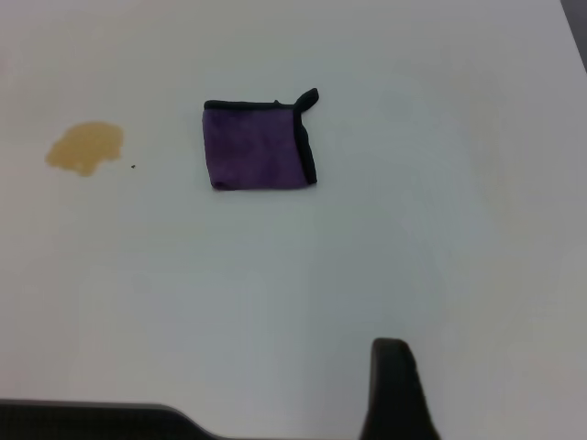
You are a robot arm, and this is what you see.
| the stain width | 7.9 centimetres |
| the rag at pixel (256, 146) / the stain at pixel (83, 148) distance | 18.6 centimetres |
